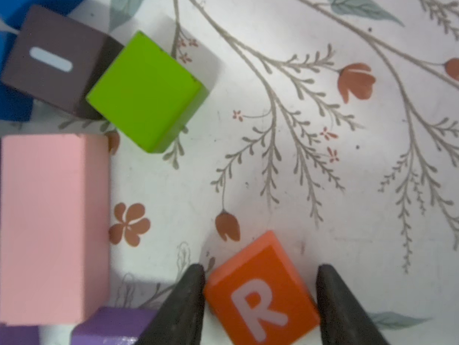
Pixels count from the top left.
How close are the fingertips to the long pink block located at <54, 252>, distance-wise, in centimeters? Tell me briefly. The long pink block located at <54, 252> lies roughly 7.3 centimeters from the fingertips.
